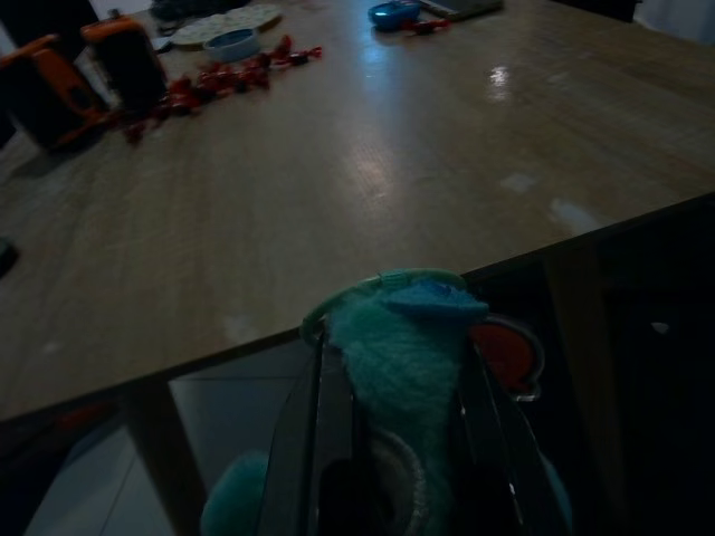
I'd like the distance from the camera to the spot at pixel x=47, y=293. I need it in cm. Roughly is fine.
30
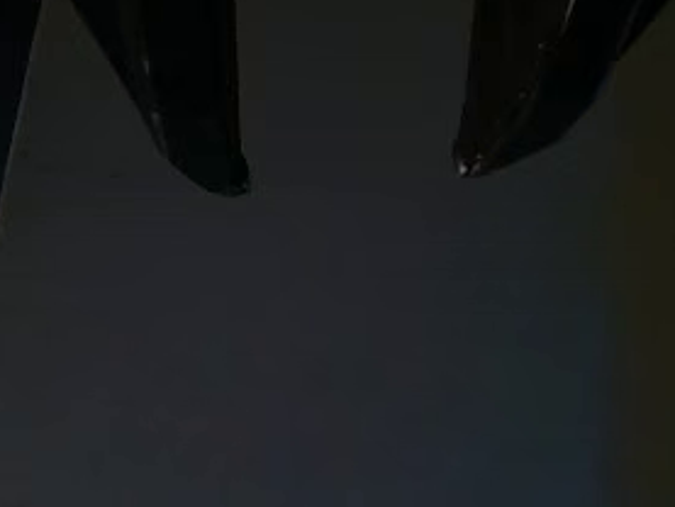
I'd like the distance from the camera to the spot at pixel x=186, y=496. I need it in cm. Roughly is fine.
30
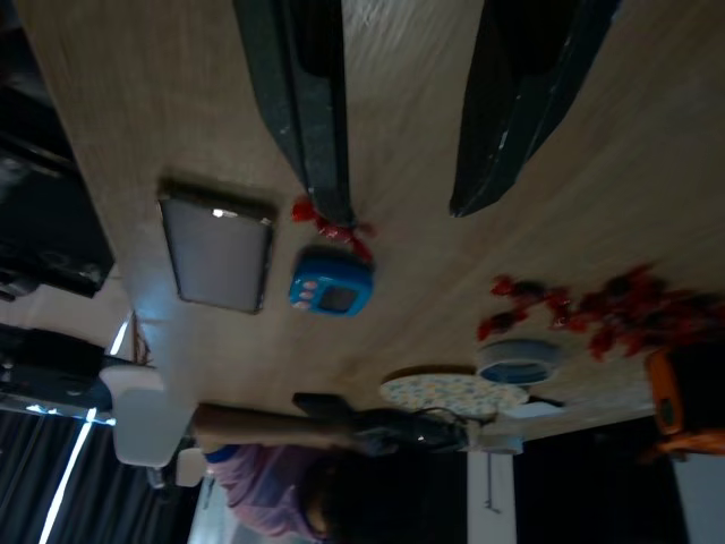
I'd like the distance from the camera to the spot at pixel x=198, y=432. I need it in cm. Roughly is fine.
85
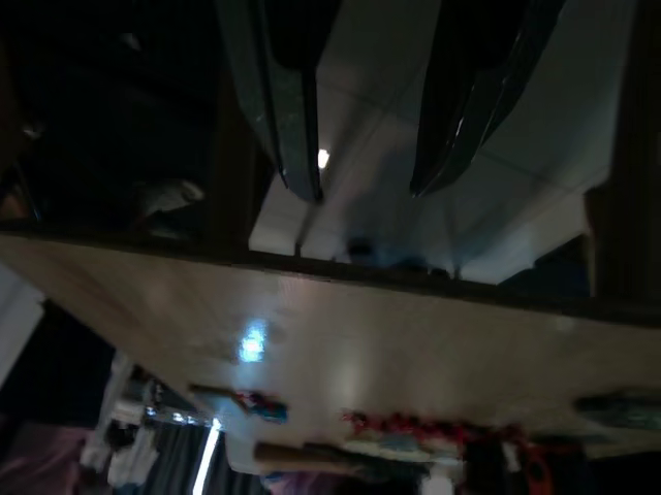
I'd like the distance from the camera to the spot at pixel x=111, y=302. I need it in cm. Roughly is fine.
36
